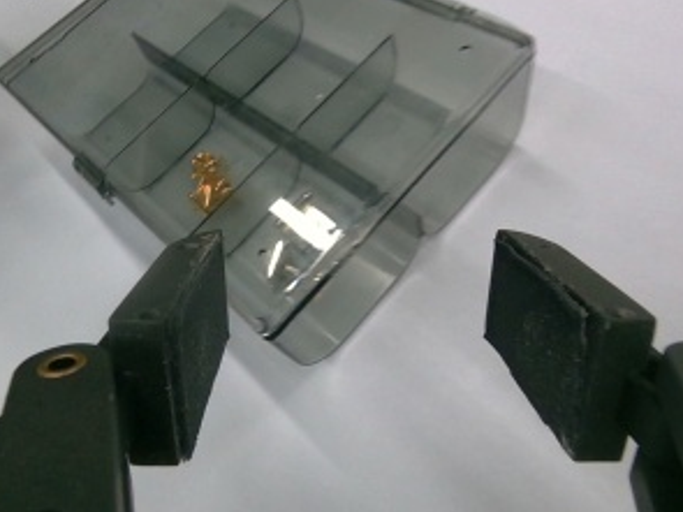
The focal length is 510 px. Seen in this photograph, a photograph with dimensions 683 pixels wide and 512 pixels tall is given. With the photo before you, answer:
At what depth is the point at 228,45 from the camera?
259 mm

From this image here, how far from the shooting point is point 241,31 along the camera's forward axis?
262 mm

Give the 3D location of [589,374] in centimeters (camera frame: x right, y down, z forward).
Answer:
(3.6, 1.7, 7.4)

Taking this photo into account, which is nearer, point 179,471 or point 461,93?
point 179,471

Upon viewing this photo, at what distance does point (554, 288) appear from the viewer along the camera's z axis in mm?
81

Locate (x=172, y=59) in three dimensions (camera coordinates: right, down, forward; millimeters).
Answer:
(-79, -92, 231)

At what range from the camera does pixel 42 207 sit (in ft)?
0.796

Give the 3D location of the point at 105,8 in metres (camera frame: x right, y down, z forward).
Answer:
(-0.108, -0.113, 0.225)

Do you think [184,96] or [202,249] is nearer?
[202,249]

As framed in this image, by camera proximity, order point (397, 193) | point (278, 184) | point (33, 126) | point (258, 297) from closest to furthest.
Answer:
point (397, 193)
point (258, 297)
point (278, 184)
point (33, 126)

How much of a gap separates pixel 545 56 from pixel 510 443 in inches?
6.19

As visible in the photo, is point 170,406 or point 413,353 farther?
point 413,353

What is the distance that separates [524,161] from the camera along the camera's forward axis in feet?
0.631

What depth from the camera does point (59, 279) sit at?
22.0cm

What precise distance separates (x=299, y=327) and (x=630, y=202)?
12.3 centimetres

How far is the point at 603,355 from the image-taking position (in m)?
0.072

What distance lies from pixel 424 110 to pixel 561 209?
0.227 feet

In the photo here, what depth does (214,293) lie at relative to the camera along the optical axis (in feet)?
0.304

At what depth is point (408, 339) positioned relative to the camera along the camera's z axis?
0.172 meters

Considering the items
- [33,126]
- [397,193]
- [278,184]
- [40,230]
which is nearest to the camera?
[397,193]

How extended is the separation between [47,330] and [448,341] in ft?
0.541

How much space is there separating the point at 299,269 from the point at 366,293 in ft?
0.097

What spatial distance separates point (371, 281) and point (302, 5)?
139mm
